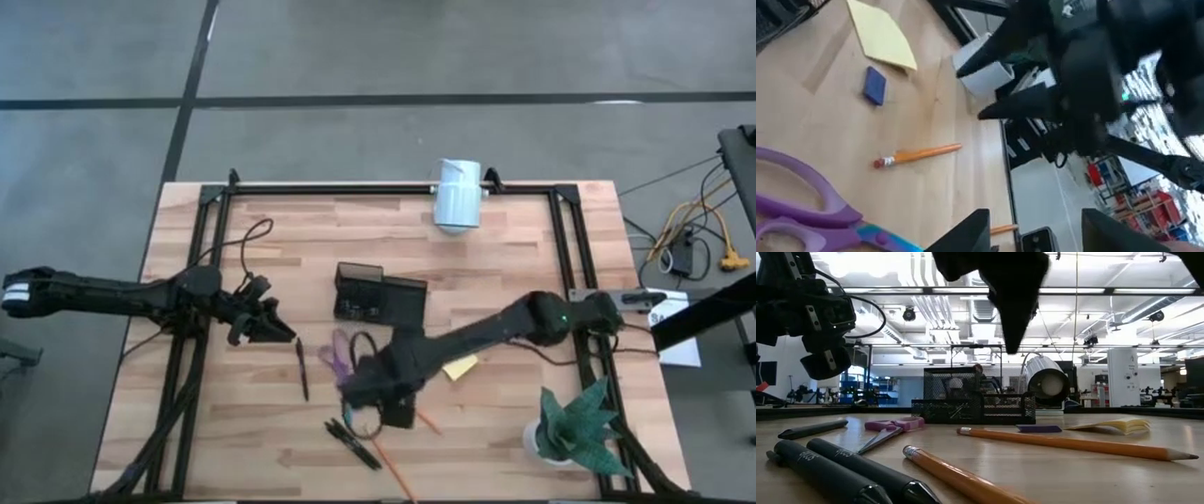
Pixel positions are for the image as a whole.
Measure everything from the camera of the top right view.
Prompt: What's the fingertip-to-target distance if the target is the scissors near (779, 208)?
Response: Roughly 176 millimetres.

